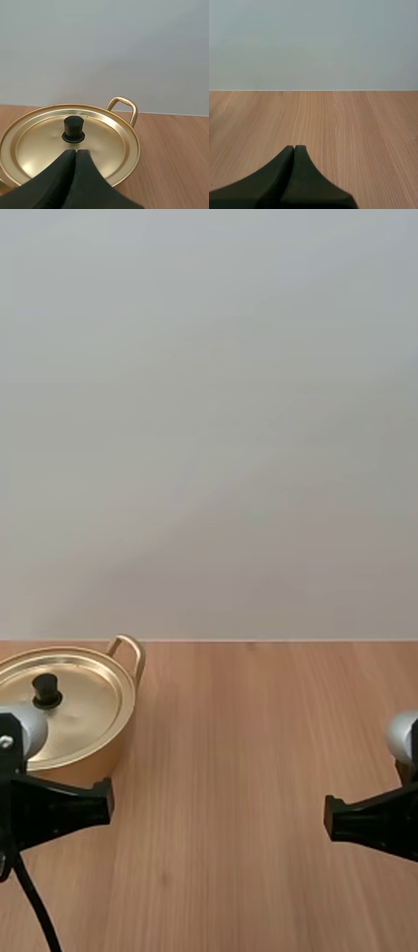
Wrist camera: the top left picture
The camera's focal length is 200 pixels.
Query: Is the spot at pixel (x=197, y=159) nearer to the camera than the black knob at (x=74, y=128), or the other way round?
Result: The black knob at (x=74, y=128)
Query: Estimate the distance from the camera to the spot at pixel (x=106, y=31).
Result: 364 mm
Query: How much further from the camera does the spot at pixel (x=77, y=62) appear to be than the spot at pixel (x=39, y=3)?
Result: 57 mm
